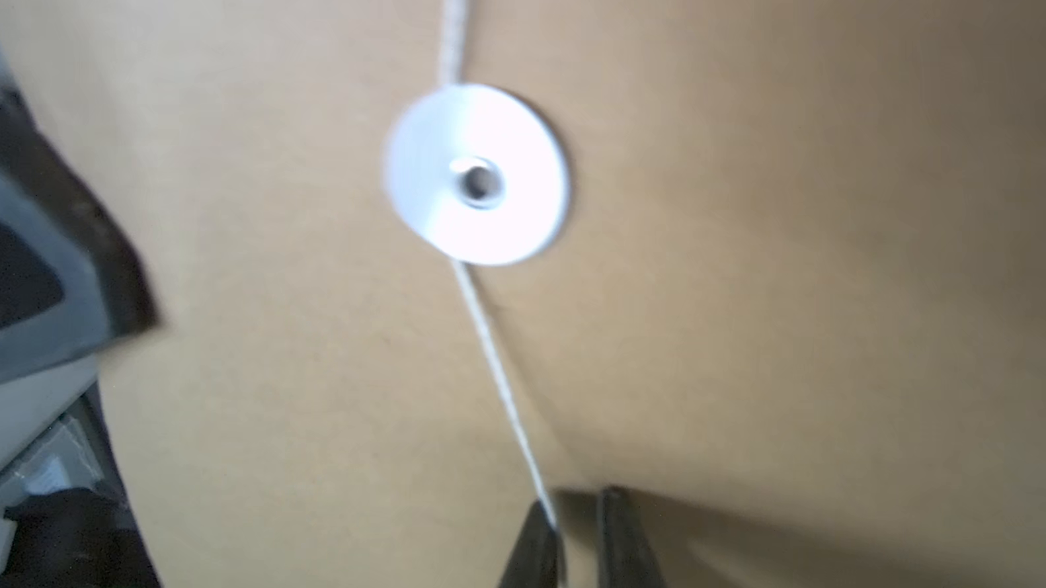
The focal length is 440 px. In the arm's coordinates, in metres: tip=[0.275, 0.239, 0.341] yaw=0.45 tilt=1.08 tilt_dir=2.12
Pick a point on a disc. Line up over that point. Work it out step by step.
Disc: at (480, 174)
Spot straight below the gripper: (582, 518)
Error right in the image ≈ -0.005 m
Error up in the image ≈ 0.037 m
Image right, in the arm's axes = (cos(yaw), sin(yaw)) = (cos(0.45), sin(0.45)) = (0.900, 0.435)
Image up, in the arm's axes = (-sin(yaw), cos(yaw)) = (-0.435, 0.900)
Move = error right × image right + error up × image up = -0.005 × (0.900, 0.435) + 0.037 × (-0.435, 0.900) = (-0.021, 0.031) m
New position = tip + move = (0.275, 0.239) + (-0.021, 0.031) = (0.254, 0.270) m
Length of the move = √((-0.021)² + 0.031²) = 0.037 m
Lined up before the move (within 0.02 m)? 0.037 ≥ 0.02, so no
